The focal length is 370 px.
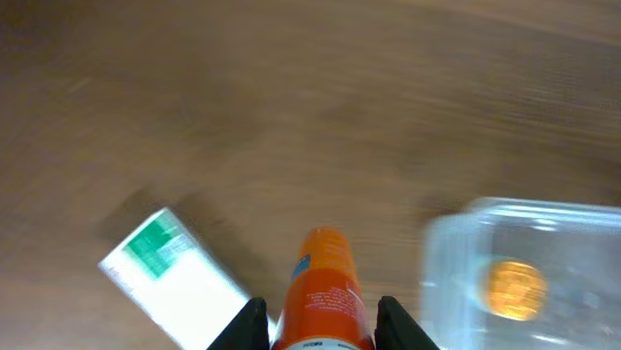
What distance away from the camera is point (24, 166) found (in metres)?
0.291

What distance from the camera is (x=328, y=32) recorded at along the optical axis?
319 mm

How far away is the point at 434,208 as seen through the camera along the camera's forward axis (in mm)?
304

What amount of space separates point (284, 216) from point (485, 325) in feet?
0.612

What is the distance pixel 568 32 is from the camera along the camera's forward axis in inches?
13.06

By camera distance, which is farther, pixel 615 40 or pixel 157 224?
pixel 615 40

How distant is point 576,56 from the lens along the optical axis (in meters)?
0.329

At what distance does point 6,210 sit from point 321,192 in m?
0.238

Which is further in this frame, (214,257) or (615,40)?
(615,40)

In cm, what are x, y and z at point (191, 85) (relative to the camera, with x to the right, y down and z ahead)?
(-9.5, -7.2, 30.6)

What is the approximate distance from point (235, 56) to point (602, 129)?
1.078 feet

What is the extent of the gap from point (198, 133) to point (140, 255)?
10.2cm

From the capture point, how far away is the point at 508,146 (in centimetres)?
31.4

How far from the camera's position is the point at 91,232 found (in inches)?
11.30

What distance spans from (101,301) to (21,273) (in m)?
0.062

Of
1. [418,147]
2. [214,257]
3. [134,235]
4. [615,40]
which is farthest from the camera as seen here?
[615,40]

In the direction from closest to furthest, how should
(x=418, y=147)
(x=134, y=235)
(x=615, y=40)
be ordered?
(x=134, y=235) → (x=418, y=147) → (x=615, y=40)

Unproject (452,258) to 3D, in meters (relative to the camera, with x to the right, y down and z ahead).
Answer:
(0.116, 0.069, 0.299)

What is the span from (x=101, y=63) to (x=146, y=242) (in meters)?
0.152

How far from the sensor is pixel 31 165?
0.957 feet

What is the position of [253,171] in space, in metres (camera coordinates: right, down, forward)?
(-0.045, -0.003, 0.300)

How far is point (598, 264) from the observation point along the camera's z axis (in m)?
0.304

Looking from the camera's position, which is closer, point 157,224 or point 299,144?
point 157,224
